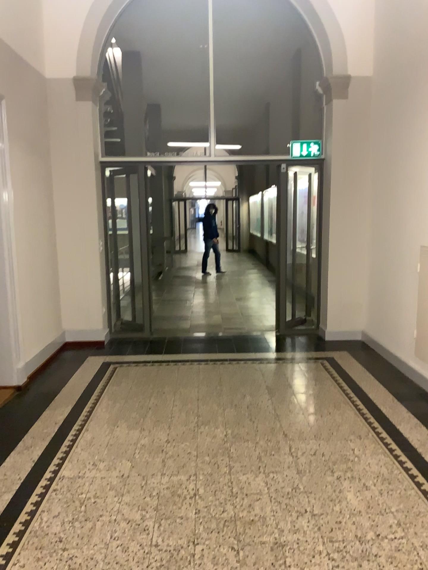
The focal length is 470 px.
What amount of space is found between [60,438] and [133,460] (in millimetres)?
625

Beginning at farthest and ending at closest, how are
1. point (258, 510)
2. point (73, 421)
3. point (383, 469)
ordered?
point (73, 421) > point (383, 469) > point (258, 510)

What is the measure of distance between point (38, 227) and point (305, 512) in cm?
371

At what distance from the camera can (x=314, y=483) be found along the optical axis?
105 inches

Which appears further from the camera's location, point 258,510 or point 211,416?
point 211,416

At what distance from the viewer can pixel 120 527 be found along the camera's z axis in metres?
2.31

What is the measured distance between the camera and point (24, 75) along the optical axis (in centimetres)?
443

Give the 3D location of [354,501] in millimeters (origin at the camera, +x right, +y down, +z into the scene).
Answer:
(745, 1173, 2502)

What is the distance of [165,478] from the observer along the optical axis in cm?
272

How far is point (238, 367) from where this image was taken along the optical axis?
4664 mm

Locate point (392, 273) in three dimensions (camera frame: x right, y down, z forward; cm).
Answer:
(180, -5, 477)

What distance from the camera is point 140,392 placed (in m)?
4.05

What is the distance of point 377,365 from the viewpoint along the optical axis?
15.2ft

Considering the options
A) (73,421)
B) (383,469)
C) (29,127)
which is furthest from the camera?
(29,127)

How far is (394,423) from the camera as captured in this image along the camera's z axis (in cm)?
339

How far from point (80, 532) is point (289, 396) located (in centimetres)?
210

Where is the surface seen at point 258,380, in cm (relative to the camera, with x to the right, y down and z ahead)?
(41, 92, 429)

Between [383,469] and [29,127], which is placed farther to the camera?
[29,127]

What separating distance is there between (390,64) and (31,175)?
147 inches

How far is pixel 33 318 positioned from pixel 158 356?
4.21 ft

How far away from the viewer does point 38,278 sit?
15.5 ft

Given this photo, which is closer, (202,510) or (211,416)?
(202,510)

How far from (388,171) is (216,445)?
10.8 ft
